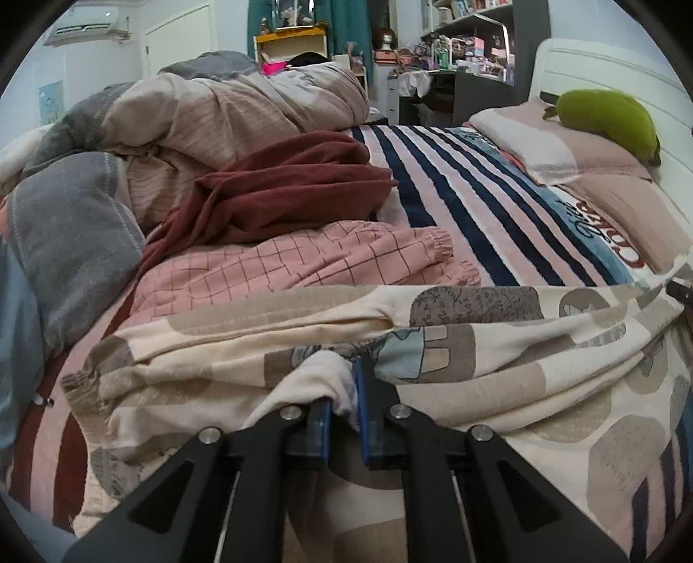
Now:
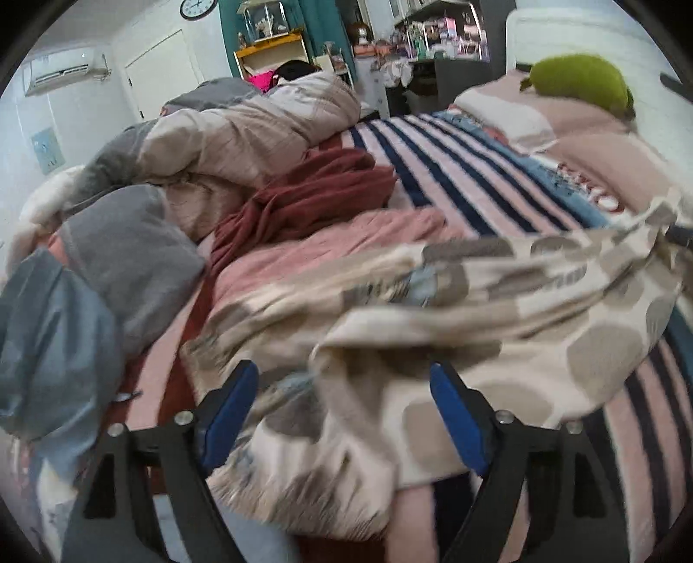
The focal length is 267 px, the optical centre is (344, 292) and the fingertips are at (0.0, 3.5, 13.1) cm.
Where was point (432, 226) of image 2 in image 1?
[435, 258]
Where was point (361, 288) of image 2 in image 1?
[300, 351]
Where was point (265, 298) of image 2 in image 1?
[155, 342]
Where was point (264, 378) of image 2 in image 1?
[155, 442]
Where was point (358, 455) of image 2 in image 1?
out of view
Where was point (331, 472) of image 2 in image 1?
out of view
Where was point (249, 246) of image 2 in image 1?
[184, 245]
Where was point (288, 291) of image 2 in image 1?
[184, 340]
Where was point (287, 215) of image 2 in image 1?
[235, 209]
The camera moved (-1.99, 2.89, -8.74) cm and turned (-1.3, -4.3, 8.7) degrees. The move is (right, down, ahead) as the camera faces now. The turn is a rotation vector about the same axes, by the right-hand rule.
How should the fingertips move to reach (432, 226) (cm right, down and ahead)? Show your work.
Same point in image 1: (435, 258)
Lens distortion: too large to triangulate
Depth ~ 23.9 cm
Right of the camera ~ 8.4 cm
Down from the camera ~ -6.2 cm
From the fingertips = (right, down, depth) - fingertips = (8.4, -6.2, 23.9) - (0.0, 3.5, 13.1) = (8.4, -9.7, 10.8) cm
Would the fingertips close on that exact spot? no
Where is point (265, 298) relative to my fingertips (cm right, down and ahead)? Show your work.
Same point in image 1: (155, 342)
Lens distortion: too large to triangulate
Depth ~ 19.7 cm
Right of the camera ~ -6.0 cm
Down from the camera ~ 0.5 cm
From the fingertips = (right, down, depth) - fingertips = (-6.0, 0.5, 19.7) - (0.0, 3.5, 13.1) = (-6.0, -3.0, 6.6) cm
Would the fingertips close on that exact spot? no
